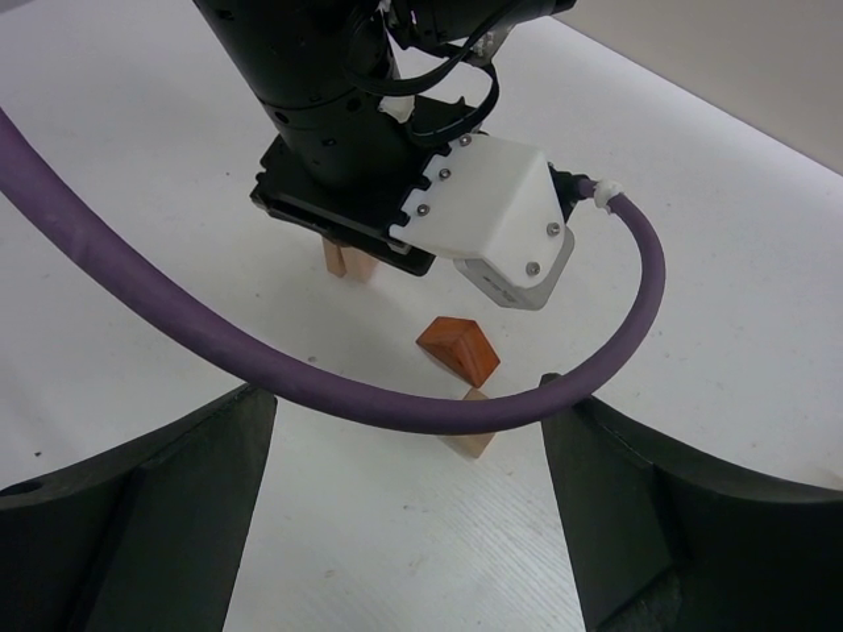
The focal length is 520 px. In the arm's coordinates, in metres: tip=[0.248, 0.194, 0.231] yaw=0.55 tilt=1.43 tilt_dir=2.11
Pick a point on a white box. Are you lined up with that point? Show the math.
White box: pixel (494, 224)
Spot straight below the gripper: (394, 525)
Offset right in the picture ≈ 0.034 m
Offset up in the picture ≈ 0.075 m
Picture right, in the arm's axes = (cos(yaw), sin(yaw)) = (cos(0.55), sin(0.55)) = (0.853, 0.523)
Picture up, in the arm's axes = (-sin(yaw), cos(yaw)) = (-0.523, 0.853)
Move = offset right * picture right + offset up * picture up = 0.034 * (0.853, 0.523) + 0.075 * (-0.523, 0.853) = (-0.010, 0.082) m
New position = tip + move = (0.248, 0.194) + (-0.010, 0.082) = (0.238, 0.276) m
Length of the move = sqrt((-0.010)^2 + 0.082^2) = 0.083 m
Lined up (within 0.02 m)? 0.083 >= 0.02, so no
